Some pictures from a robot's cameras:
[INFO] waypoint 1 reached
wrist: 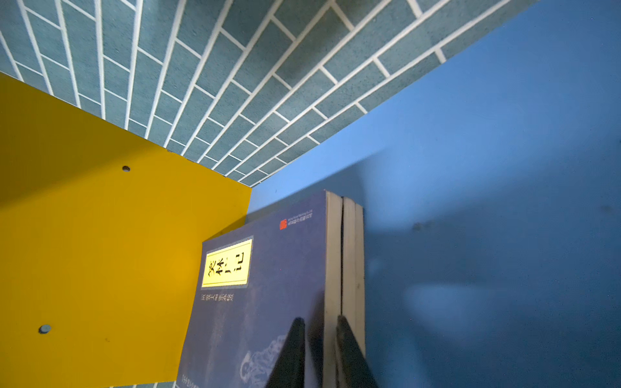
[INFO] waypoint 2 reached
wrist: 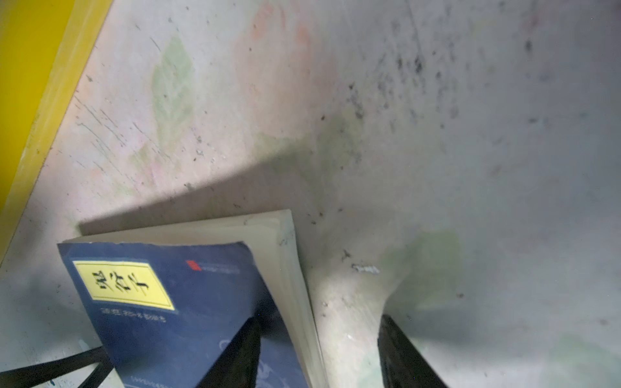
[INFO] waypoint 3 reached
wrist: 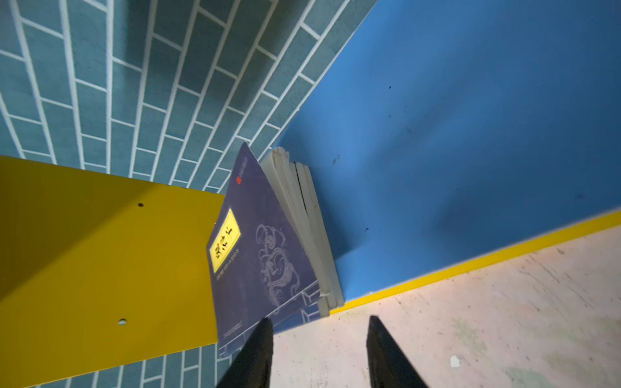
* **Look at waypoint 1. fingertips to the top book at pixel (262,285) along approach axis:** 44 mm.
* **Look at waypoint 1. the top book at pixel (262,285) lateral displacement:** Left: 33 mm.
